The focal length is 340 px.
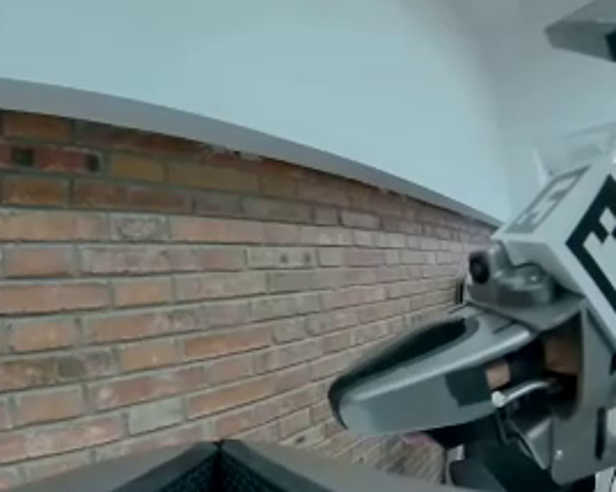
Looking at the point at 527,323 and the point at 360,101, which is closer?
the point at 527,323

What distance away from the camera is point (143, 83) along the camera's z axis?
1.524ft

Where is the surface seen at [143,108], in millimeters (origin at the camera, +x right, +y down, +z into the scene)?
(-246, -223, 485)

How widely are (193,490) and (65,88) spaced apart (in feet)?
1.67

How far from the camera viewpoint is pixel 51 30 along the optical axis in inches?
14.20

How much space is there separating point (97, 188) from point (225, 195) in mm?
277

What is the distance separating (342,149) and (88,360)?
0.71 metres

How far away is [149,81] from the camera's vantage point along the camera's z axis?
474mm

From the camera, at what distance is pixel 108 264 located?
521 mm

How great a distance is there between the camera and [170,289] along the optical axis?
60.4 cm

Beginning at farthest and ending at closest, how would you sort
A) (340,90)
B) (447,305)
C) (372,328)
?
(447,305) > (372,328) > (340,90)

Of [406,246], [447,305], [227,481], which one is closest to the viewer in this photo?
[227,481]

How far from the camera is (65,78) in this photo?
374mm

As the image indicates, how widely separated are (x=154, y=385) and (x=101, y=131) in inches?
18.88

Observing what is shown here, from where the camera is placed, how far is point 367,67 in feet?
3.37

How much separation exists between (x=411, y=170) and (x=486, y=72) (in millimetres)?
2293

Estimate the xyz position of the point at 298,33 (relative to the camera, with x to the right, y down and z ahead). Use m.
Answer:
(-0.002, -0.513, 0.789)

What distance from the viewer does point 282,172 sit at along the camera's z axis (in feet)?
2.88

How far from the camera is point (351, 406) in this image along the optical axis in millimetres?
171

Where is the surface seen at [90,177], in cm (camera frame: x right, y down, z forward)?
(-36.4, -12.8, 51.4)

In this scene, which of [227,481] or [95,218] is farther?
[95,218]

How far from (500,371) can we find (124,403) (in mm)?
573

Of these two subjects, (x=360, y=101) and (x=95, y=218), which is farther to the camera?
(x=360, y=101)
